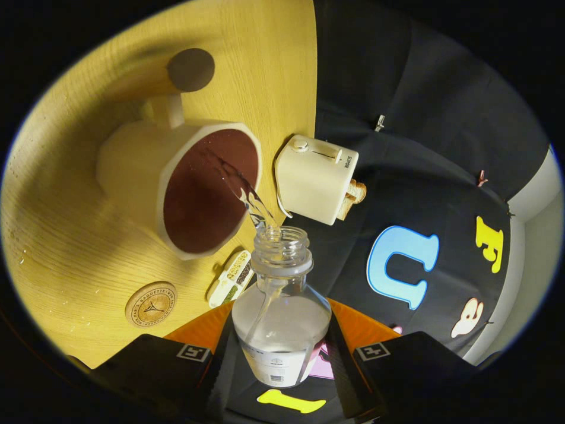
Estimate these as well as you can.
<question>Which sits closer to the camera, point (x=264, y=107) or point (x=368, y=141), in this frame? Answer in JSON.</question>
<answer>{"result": "point (x=264, y=107)"}</answer>
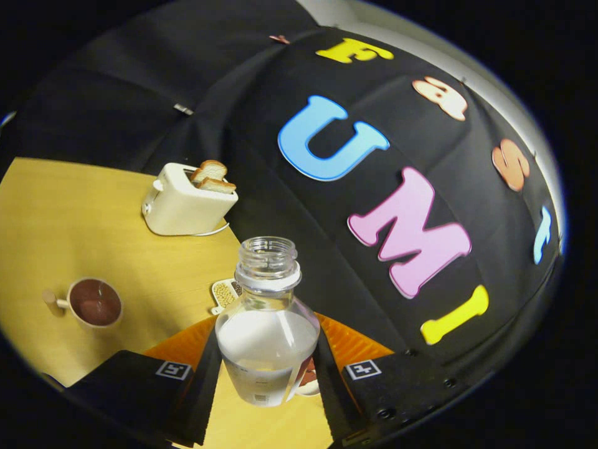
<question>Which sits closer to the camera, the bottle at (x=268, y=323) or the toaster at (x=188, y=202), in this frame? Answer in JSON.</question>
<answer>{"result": "bottle"}</answer>
